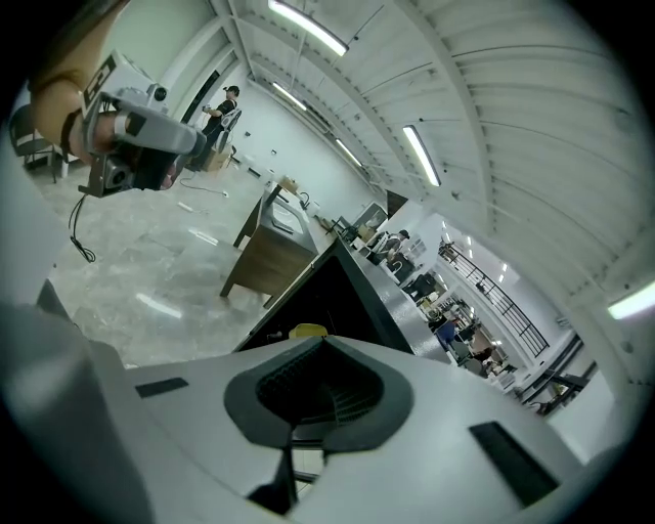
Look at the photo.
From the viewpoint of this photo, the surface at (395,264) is 3.533 metres away.
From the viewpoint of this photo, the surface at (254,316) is 1.236 metres away.
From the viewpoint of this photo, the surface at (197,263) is 1.157 metres away.
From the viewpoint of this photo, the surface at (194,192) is 1.783 metres away.
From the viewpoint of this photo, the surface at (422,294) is 3.164 metres away.
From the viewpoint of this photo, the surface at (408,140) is 2.241 metres away.
